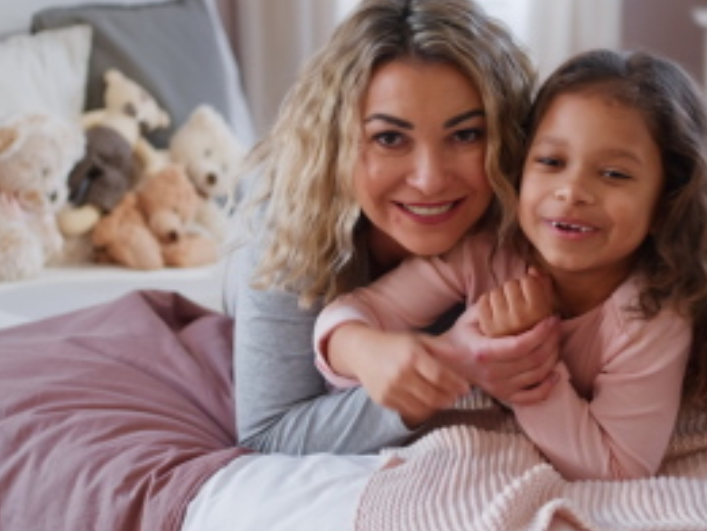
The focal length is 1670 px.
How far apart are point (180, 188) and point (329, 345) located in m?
1.15

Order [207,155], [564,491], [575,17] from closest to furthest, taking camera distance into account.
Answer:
[564,491] < [207,155] < [575,17]

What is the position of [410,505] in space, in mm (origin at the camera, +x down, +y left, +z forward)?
(197, -47, 1376)

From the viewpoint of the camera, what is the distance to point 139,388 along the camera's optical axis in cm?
178

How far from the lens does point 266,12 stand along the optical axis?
13.0ft

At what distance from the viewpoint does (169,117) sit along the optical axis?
2783 mm

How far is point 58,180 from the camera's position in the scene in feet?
8.24

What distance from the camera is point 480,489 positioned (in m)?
1.38

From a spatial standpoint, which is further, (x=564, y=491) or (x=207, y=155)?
(x=207, y=155)

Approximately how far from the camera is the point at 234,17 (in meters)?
3.97

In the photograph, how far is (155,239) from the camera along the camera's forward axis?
102 inches

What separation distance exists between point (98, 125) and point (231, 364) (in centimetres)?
87

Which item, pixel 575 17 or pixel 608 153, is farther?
pixel 575 17

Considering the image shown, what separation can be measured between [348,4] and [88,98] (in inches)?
53.2

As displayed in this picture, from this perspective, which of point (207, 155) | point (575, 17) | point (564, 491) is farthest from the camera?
point (575, 17)

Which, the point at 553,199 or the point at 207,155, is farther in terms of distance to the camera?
the point at 207,155

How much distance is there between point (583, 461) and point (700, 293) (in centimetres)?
18

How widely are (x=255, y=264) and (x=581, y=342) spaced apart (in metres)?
0.36

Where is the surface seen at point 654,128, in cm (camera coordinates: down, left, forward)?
(-12, -27, 147)

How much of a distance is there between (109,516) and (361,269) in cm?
33

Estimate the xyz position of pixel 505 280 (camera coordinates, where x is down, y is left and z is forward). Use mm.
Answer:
(14, -143, 1571)

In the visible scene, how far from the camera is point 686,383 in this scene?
5.09ft

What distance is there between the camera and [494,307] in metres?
1.47
